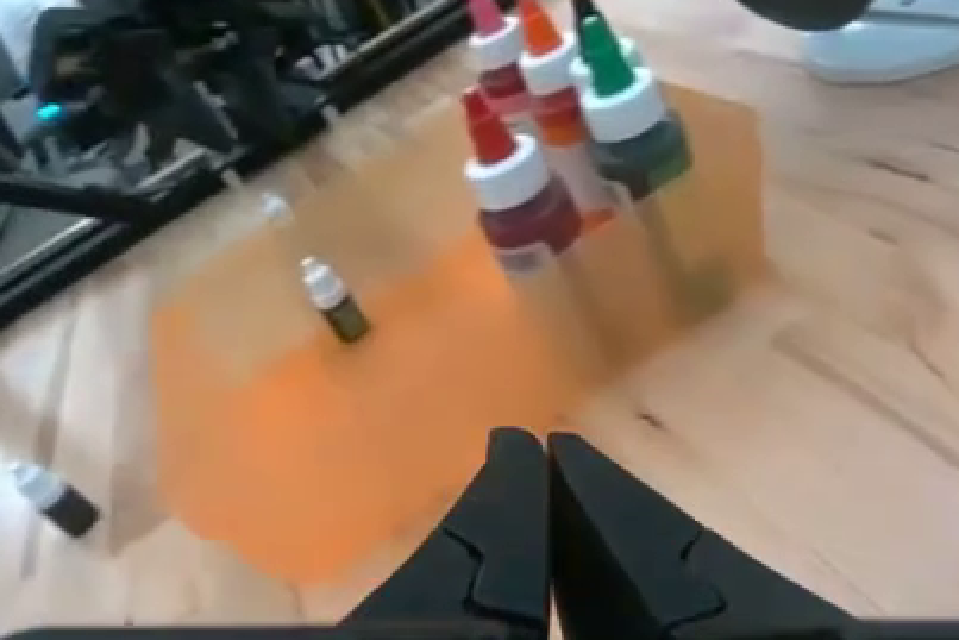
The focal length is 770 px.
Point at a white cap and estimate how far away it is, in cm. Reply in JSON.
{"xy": [510, 179], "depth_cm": 26.3}
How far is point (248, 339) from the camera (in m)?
0.42
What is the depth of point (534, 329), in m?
0.28
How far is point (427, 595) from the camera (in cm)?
6.2
